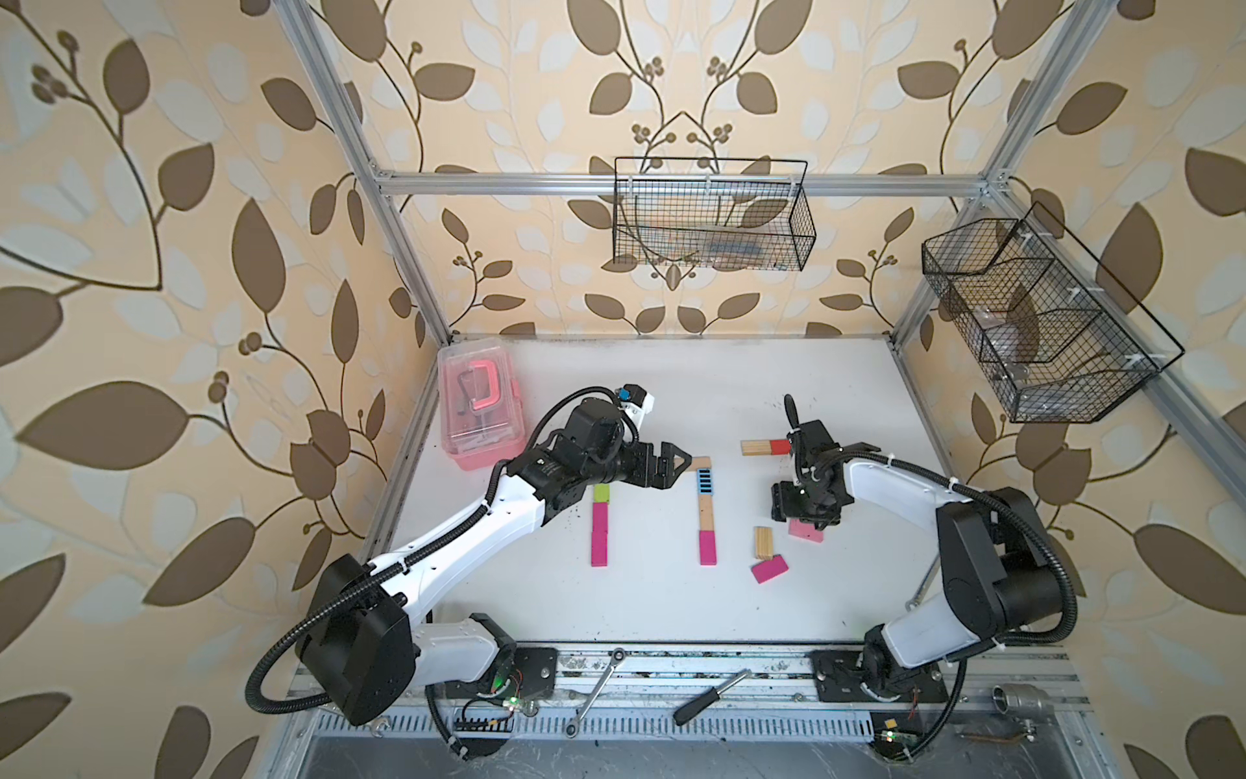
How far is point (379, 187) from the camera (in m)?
0.937
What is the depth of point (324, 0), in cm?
73.5
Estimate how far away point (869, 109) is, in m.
0.841
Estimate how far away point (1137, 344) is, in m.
0.635
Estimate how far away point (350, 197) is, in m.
0.891
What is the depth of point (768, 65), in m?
0.790
